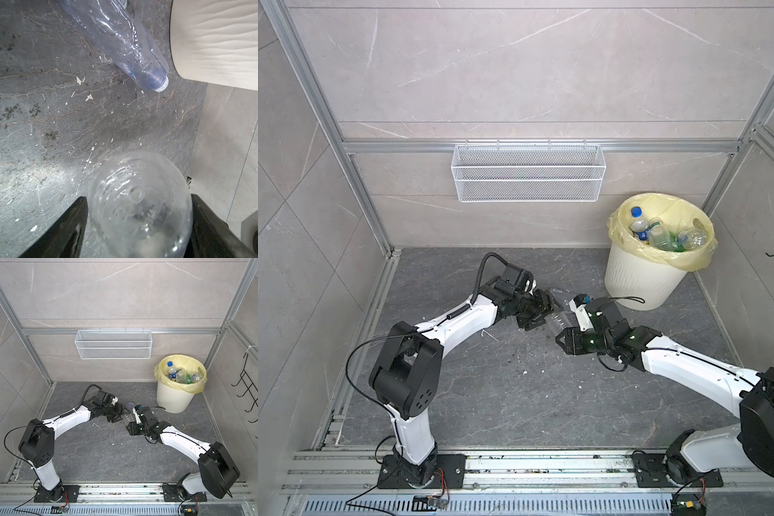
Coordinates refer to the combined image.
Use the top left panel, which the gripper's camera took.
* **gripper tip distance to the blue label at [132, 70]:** 15cm
